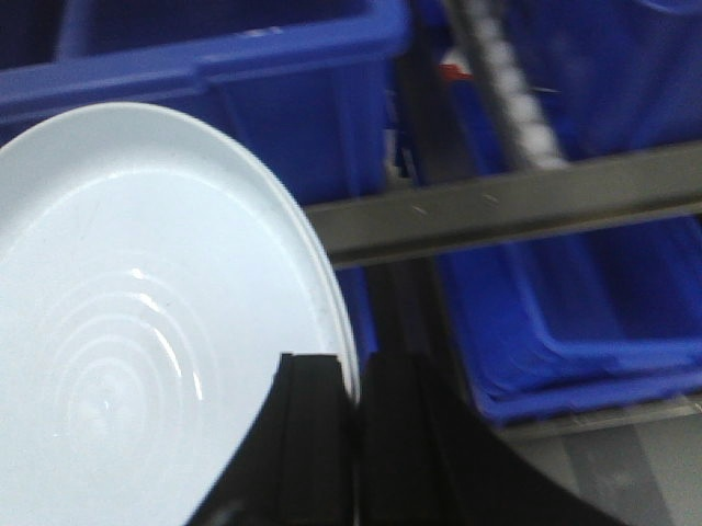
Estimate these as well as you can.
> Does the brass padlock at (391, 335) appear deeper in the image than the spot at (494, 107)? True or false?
No brass padlock visible.
> Give a pixel on the plate, and its distance along the optical axis in m.
(143, 330), 0.144m
